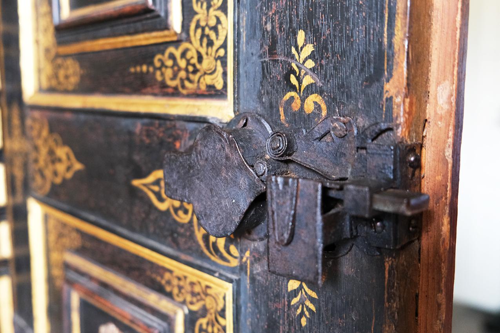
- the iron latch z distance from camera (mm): 472
